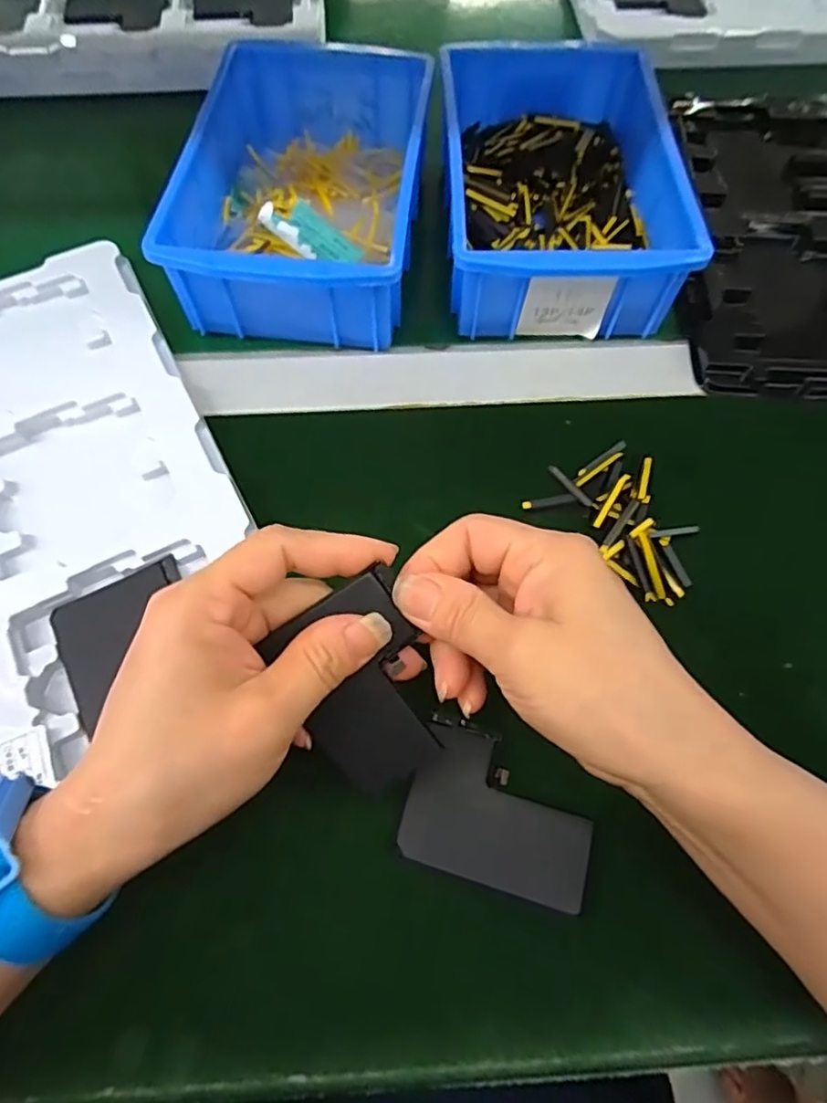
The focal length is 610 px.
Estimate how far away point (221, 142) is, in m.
0.344
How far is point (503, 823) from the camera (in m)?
0.254
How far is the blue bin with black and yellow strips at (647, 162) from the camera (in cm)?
38.9
